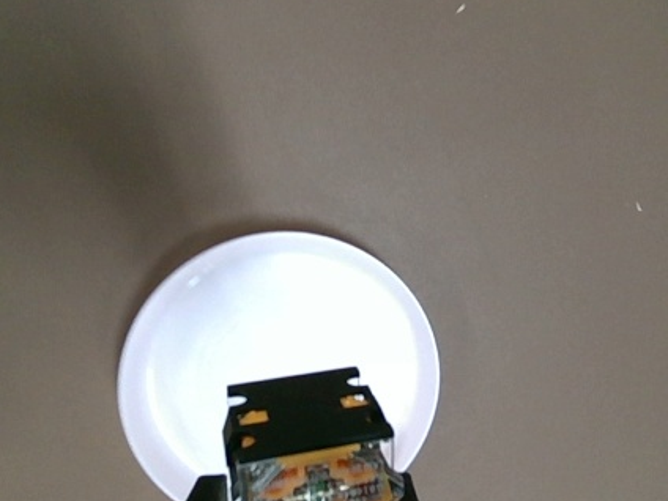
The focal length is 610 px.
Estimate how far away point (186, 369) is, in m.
0.353
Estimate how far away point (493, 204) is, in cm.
36.6
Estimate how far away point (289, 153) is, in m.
0.340
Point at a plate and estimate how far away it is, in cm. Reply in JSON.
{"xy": [282, 303], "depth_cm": 35.3}
